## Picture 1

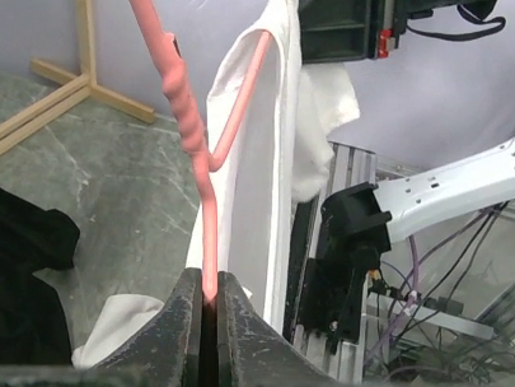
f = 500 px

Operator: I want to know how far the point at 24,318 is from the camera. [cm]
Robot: ~54.3 cm
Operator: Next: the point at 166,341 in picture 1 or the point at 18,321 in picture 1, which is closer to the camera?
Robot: the point at 166,341 in picture 1
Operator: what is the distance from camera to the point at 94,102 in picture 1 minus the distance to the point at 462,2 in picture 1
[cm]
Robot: ~47.4 cm
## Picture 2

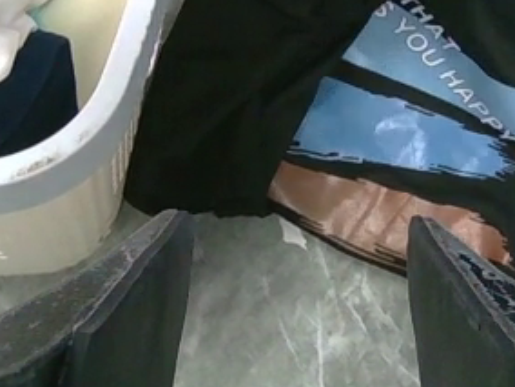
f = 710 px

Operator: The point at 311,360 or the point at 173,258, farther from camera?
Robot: the point at 311,360
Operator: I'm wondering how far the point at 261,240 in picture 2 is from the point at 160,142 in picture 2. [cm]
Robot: ~8.4 cm
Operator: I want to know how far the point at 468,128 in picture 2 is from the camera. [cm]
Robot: ~40.8 cm
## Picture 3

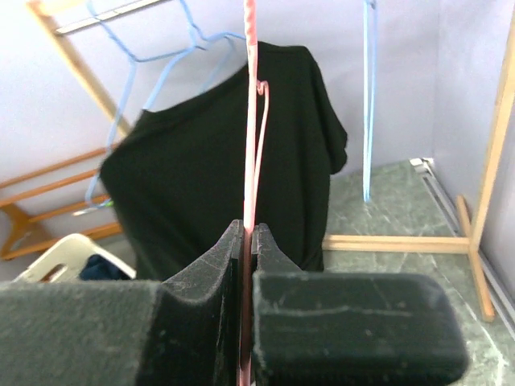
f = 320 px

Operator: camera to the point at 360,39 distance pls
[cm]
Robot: ~62.4 cm
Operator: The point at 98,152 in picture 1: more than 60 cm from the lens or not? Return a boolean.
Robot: true
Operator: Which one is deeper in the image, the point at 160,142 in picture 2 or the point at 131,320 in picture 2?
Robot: the point at 160,142 in picture 2
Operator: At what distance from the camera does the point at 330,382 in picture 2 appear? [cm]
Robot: ~40.0 cm
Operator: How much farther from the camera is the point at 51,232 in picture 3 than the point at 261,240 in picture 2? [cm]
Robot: 55.8 cm
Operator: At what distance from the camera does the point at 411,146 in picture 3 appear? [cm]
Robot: ~80.1 cm
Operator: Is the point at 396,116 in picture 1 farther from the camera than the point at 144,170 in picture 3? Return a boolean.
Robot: true
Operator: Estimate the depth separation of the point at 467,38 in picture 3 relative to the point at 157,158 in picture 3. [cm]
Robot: ~9.0 cm
